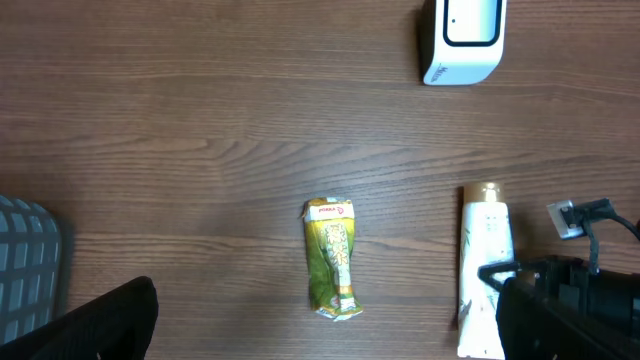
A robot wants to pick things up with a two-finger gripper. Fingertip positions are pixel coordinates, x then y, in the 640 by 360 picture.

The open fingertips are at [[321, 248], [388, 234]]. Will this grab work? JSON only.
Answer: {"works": false, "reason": "finger_hits_object"}

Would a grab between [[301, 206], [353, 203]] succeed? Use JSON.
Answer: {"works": false, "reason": "off_balance"}

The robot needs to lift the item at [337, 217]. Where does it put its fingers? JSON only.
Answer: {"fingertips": [[297, 252], [366, 242]]}

